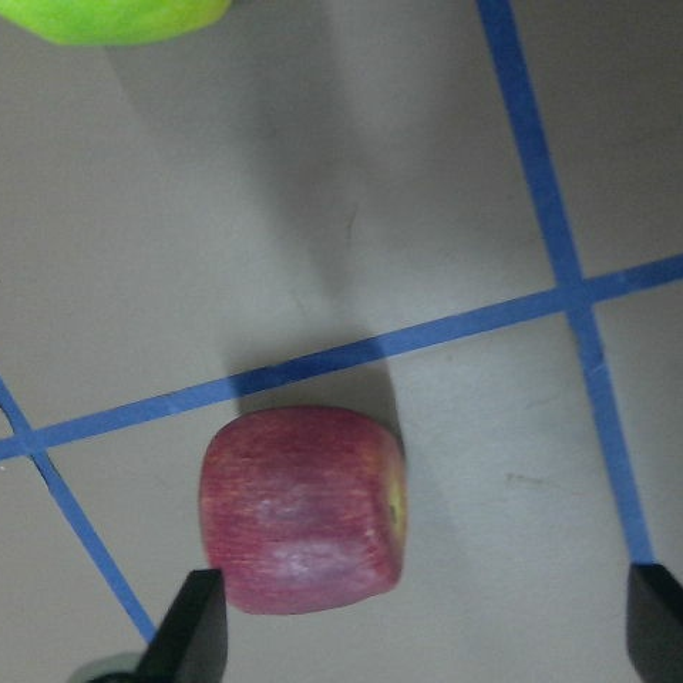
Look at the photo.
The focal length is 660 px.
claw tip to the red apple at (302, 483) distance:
0.065 metres
